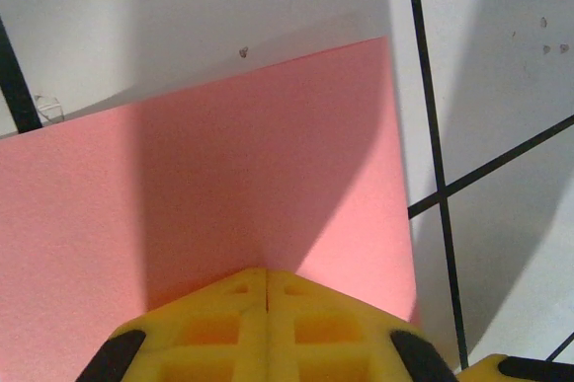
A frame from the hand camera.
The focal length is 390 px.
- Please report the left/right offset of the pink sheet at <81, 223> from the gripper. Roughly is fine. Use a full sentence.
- The side offset from the fingertips to the pink sheet at <81, 223> works out to 34 millimetres to the left.
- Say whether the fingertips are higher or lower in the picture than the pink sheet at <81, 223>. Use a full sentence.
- In the picture, the fingertips appear lower than the pink sheet at <81, 223>.
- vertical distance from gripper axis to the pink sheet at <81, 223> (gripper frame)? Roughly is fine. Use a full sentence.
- In the end effector frame, the vertical misalignment between the approach axis and the pink sheet at <81, 223> is 27 millimetres up.
